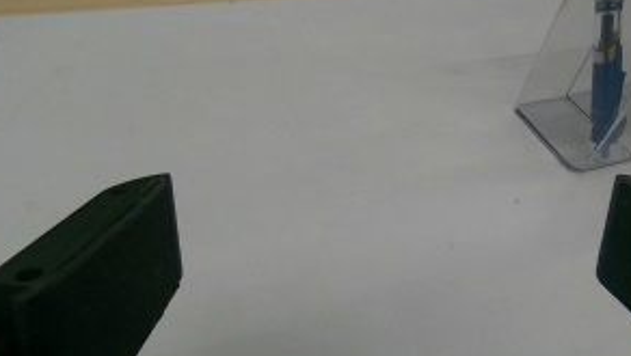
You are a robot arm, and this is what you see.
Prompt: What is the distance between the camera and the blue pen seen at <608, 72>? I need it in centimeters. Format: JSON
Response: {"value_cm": 20.6}

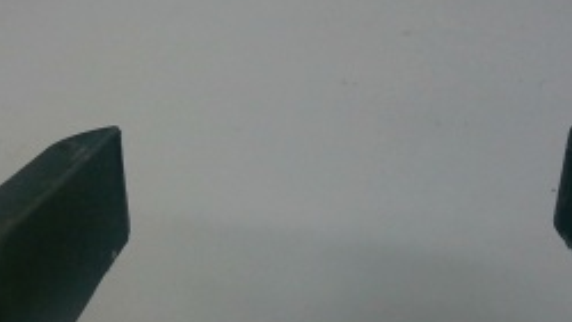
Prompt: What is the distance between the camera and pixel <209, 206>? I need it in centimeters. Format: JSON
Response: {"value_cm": 21.5}

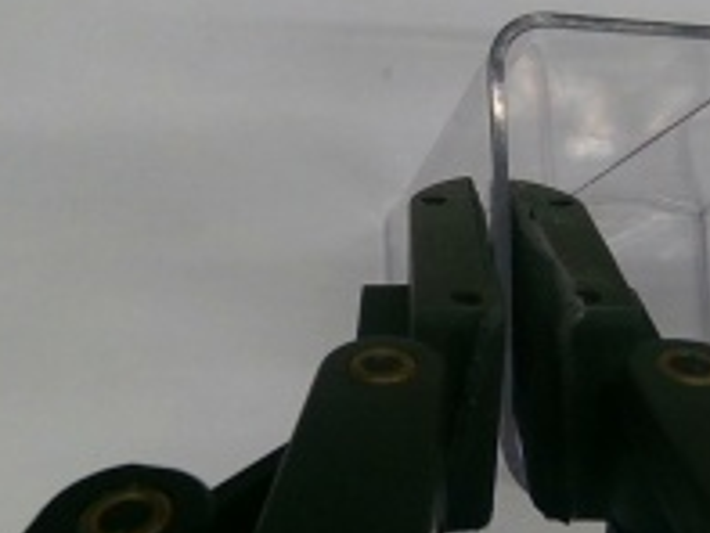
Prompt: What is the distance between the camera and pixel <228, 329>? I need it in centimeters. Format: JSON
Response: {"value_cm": 19.0}

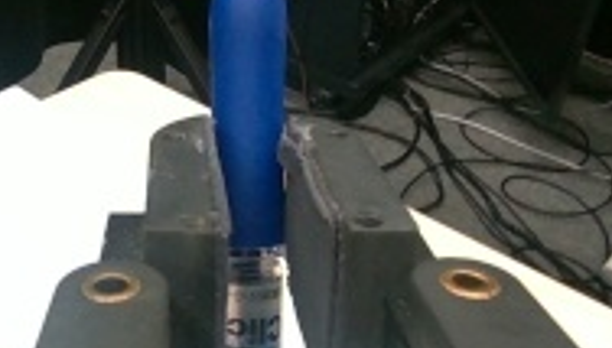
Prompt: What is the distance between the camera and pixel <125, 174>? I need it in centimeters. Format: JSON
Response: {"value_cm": 39.6}

